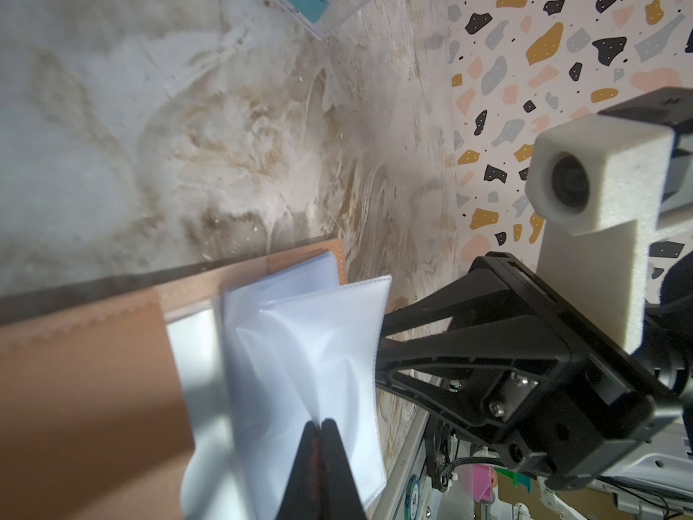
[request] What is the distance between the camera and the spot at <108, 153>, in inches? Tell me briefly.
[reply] I'd estimate 2.6 in.
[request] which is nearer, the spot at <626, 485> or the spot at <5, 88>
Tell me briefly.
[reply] It's the spot at <5, 88>.
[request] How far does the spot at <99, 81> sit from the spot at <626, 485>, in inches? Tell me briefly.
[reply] Around 19.5 in.
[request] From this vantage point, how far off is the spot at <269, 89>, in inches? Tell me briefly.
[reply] 4.6 in from the camera.
